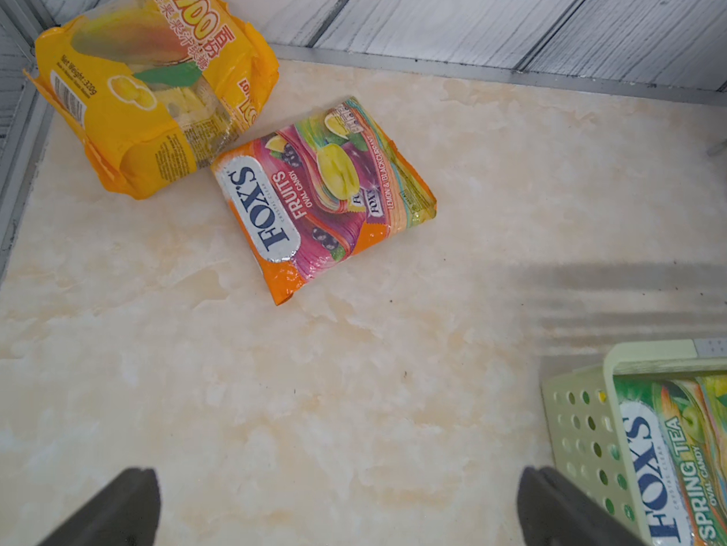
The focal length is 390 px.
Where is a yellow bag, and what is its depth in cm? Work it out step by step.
Pixel: (158, 75)
Opposite edges: (75, 132), (240, 21)
Apparent size = √((240 − 75)² + (132 − 21)²) = 199 px
Physical size ≈ 15.5 cm
Depth = focal length × physical size / apparent size = 390 × 15.5 / 199 = 30.4 cm
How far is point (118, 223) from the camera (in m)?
0.322
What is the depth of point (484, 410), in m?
0.299
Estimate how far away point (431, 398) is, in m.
0.299
